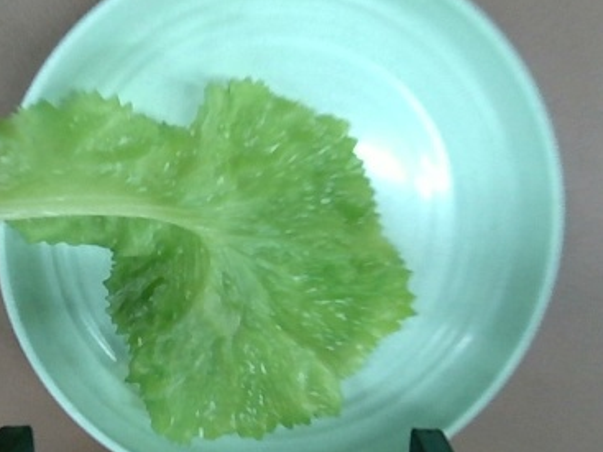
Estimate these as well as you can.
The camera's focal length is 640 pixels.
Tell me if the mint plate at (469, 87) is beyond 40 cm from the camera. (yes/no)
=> No
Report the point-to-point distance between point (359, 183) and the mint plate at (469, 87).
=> 5.2 cm
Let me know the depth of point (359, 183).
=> 24.1 cm
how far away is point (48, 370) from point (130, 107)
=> 9.5 cm
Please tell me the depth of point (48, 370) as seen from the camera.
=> 21.6 cm
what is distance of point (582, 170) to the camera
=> 26.4 cm
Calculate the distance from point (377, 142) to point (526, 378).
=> 12.4 cm
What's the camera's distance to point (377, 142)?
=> 24.0 cm
